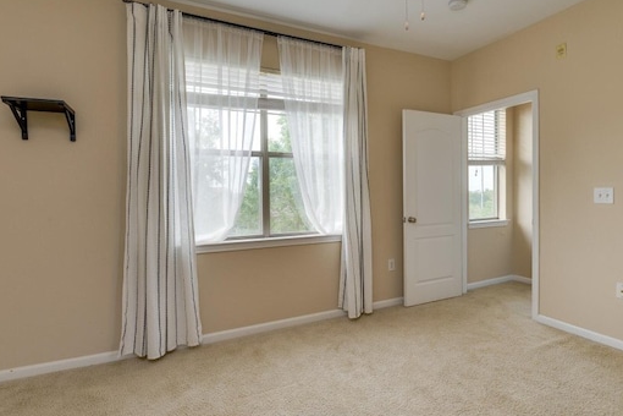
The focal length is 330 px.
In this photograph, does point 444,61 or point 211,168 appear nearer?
point 211,168

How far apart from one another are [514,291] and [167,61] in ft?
13.9

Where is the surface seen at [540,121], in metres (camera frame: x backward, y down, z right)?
(-2.90, -0.76, 2.02)

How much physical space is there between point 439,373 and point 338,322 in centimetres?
105

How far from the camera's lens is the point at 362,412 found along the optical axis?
1848mm

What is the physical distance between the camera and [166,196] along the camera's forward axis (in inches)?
95.9

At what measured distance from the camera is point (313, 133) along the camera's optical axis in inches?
116

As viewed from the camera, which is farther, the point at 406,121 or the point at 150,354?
the point at 406,121

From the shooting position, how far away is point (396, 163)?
137 inches

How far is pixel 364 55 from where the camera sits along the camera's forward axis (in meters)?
3.18

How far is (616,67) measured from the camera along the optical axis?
94.9 inches

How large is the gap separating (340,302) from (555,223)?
200 cm

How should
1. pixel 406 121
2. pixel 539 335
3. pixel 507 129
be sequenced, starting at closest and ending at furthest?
pixel 539 335, pixel 406 121, pixel 507 129

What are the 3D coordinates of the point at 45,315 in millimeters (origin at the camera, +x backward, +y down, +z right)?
(-2273, 715, -1791)

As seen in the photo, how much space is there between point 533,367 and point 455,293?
1.49 metres

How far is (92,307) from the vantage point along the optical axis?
2.38m

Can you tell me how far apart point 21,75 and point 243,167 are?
155 cm

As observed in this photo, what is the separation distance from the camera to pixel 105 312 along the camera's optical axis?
95.4 inches

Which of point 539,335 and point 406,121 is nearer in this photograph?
point 539,335

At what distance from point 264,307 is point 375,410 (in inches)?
51.8

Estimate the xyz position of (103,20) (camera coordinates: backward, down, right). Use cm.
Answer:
(-233, -134, -148)

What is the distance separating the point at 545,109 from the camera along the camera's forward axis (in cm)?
286

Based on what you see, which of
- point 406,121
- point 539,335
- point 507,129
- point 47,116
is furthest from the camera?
point 507,129
